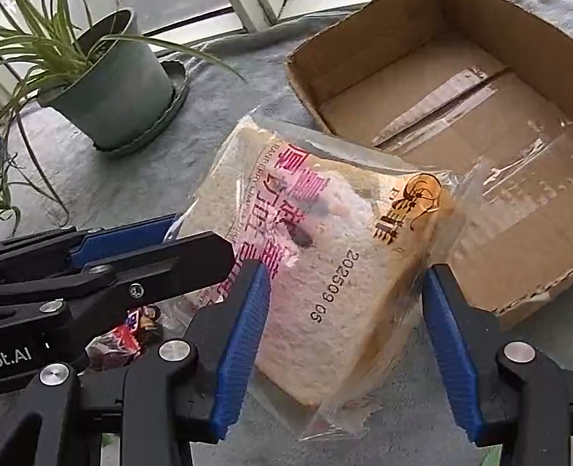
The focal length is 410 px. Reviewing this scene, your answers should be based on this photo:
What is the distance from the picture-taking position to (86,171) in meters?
0.490

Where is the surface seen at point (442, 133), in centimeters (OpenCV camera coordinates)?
(11.5, -7.2, 28.5)

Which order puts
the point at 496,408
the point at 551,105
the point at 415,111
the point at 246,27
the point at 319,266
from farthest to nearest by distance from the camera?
the point at 246,27, the point at 415,111, the point at 551,105, the point at 319,266, the point at 496,408

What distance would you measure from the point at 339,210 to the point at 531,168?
0.618 ft

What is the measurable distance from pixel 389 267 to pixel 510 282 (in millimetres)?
149

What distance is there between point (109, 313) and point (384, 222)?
87 mm

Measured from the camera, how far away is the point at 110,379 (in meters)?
0.081

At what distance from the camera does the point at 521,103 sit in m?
0.265

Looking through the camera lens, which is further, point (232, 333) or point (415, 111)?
point (415, 111)

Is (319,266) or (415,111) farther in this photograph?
(415,111)

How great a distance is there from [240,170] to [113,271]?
2.59 inches

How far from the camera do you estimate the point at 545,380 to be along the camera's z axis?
6.5cm

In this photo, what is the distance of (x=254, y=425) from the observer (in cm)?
24.9

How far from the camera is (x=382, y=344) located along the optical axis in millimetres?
126

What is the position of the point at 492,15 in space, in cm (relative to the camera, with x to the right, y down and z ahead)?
(16.1, -17.0, 26.6)

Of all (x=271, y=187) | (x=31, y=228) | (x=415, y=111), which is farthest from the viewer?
(x=31, y=228)

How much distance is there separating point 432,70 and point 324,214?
0.834 feet

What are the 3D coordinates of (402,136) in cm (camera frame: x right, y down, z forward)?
(8.8, -7.2, 29.8)

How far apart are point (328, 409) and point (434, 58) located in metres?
0.310

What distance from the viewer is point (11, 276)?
0.495ft

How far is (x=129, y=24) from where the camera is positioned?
0.376 m

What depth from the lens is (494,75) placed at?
0.940 ft

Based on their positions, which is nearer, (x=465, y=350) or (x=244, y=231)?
(x=465, y=350)
